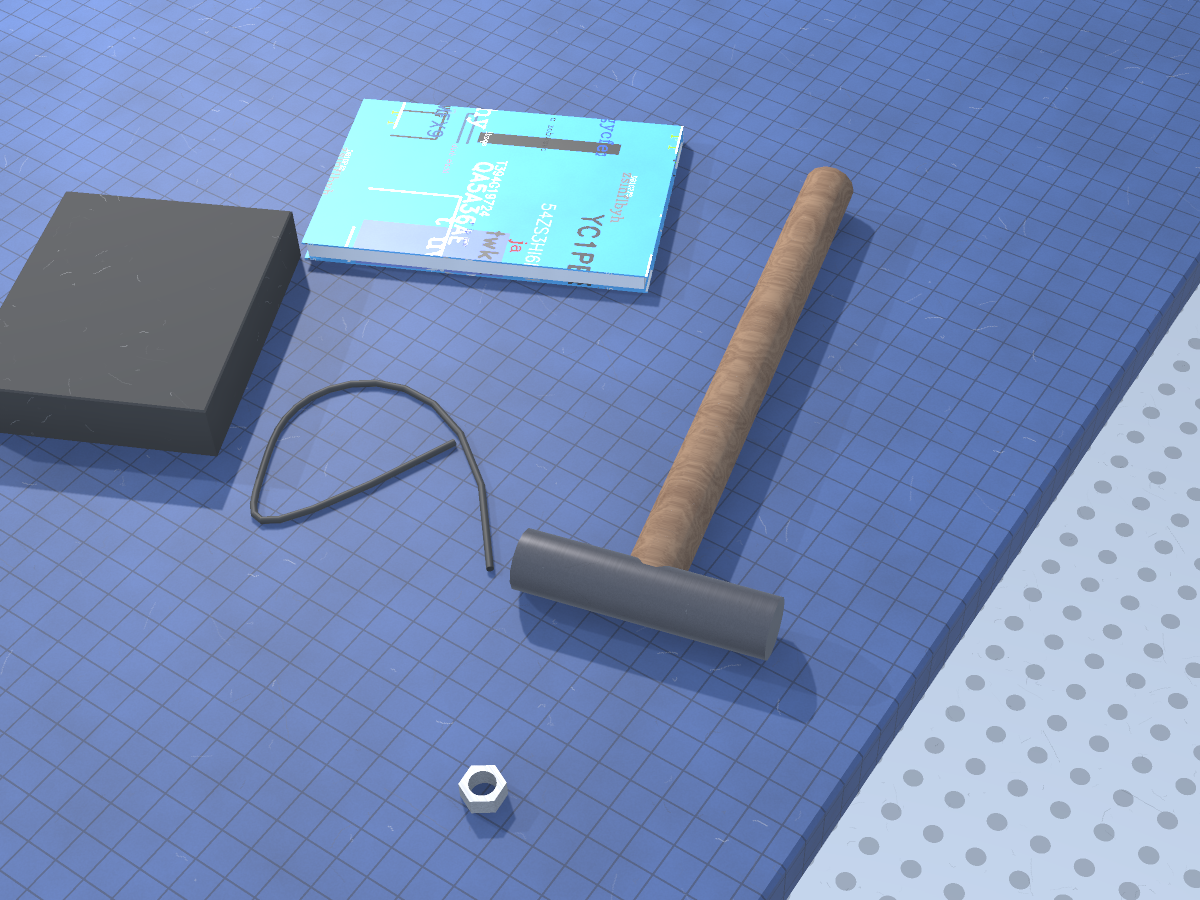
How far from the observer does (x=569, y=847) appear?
69.2 centimetres

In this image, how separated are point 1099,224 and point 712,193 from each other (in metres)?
0.194

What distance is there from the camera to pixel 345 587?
2.557ft

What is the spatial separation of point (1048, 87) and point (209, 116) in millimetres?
456

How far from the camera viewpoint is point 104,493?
0.820 m

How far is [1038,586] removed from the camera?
5.577 feet

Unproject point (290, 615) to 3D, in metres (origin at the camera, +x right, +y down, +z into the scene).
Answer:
(-0.129, 0.069, 0.770)

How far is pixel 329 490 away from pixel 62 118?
32.5 cm

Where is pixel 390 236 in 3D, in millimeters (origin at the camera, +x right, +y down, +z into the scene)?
(-104, -106, 914)

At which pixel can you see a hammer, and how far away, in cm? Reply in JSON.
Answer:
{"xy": [702, 469], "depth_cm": 78.5}

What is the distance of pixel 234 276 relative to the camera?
0.869 meters

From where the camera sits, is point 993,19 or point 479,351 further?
point 993,19

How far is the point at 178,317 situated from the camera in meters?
0.851

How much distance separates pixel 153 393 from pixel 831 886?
87.1 centimetres

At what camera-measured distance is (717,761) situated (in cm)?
71.6

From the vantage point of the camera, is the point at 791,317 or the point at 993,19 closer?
the point at 791,317

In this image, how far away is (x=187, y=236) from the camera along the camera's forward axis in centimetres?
89.0

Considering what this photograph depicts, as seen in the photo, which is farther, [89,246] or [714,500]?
[89,246]
